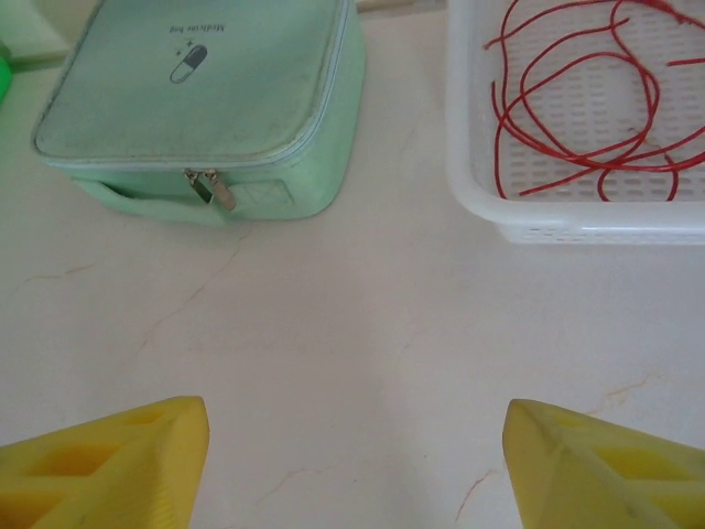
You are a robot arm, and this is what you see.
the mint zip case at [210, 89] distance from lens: 33.3 cm.
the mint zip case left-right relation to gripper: Left.
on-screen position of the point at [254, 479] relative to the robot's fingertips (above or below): Below.
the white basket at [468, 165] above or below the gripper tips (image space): Above.
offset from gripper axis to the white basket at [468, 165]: Right 6.2 cm, then up 1.4 cm.
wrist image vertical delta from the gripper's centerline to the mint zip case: Up 4.3 cm.
